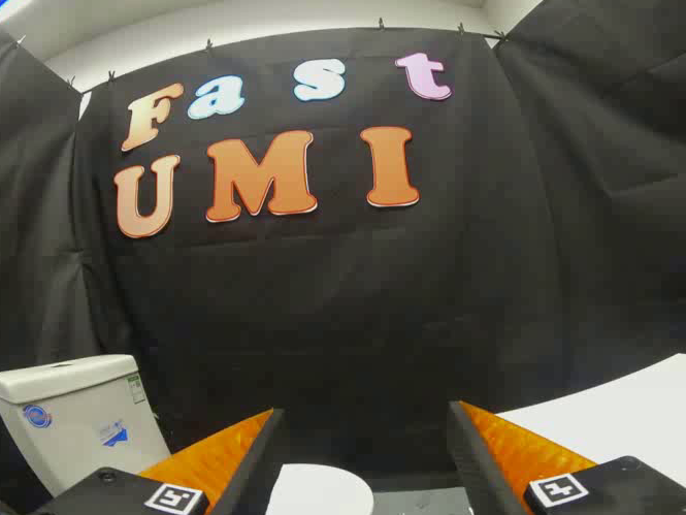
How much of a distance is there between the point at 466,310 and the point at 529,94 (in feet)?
3.746

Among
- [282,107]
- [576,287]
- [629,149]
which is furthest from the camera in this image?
[282,107]

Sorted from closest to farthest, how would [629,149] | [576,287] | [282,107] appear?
1. [629,149]
2. [576,287]
3. [282,107]

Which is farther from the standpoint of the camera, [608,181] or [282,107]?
[282,107]

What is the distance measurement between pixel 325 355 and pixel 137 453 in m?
0.783

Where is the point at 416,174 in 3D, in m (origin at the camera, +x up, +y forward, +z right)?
(0.355, 1.185, 0.269)

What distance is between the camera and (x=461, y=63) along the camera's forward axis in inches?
48.71

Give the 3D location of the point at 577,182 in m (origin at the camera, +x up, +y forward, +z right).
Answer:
(0.356, 1.039, 0.914)

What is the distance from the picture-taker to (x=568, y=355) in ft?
3.568

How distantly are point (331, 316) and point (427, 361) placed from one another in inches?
15.85

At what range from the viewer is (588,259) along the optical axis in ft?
3.371

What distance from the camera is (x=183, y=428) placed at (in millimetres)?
1202

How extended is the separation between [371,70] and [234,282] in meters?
1.172

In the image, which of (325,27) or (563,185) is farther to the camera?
(325,27)

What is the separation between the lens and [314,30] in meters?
1.296

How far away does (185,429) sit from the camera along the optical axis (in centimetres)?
120.0

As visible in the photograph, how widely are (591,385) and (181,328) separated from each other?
68.87 inches

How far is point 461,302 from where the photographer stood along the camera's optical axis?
1142 millimetres

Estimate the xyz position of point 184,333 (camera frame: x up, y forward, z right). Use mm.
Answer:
(-346, 1208, -651)

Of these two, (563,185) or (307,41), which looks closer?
(563,185)

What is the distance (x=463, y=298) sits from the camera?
3.749 ft

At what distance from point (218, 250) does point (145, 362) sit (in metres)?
0.705

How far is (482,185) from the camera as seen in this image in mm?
1169
